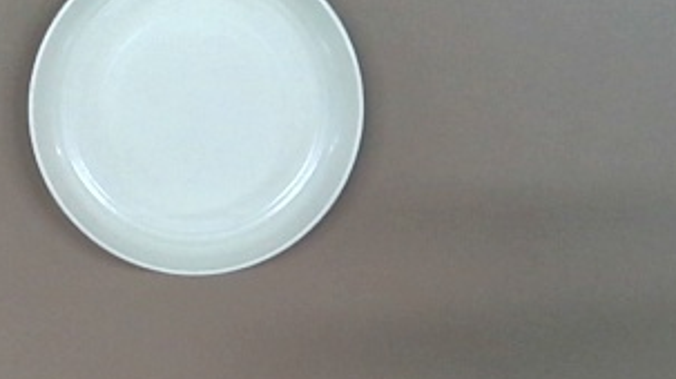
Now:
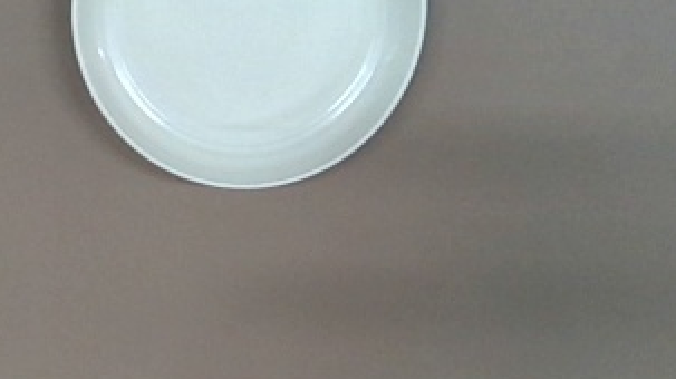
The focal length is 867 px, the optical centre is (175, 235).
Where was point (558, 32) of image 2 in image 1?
[495, 113]
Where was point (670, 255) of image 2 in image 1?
[626, 321]
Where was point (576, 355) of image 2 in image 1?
out of view
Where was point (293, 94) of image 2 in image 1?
[245, 183]
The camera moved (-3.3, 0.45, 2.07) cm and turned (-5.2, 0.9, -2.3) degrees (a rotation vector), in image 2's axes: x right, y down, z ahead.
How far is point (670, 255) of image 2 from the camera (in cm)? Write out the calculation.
Same point in image 1: (626, 321)
Lens distortion: small
Without the rotation = (626, 321) rotated by (5.2, -0.9, 2.3) degrees = (604, 259)
Shift in x = 604 − 670 = -66 px
Pixels from centre = 604 − 175 = 429 px
Depth = (focal length × move right − pixels from centre × move ahead) / shift = (867 × (-3.3) − 429 × 2.07) / (-66) = (-2861.1 − 888.03) / (-66) = -3749.13 / (-66) = 56.8 cm
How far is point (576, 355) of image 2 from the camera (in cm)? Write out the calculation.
Same point in image 1: out of view, so can't triangulate
Estimated depth ≈ 58.3 cm
